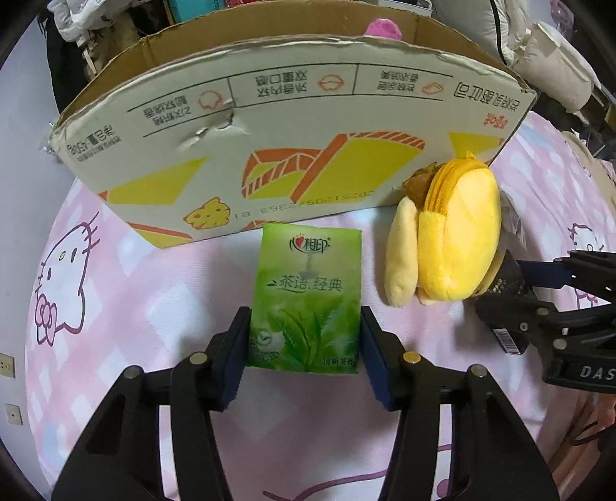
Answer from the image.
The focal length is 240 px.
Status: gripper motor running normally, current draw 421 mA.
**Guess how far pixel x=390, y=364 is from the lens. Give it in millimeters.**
73

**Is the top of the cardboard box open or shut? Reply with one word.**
Open

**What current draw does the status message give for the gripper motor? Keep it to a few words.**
421 mA

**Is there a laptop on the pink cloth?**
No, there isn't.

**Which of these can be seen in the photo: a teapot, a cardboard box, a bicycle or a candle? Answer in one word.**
Box

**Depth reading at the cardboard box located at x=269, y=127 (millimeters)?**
77

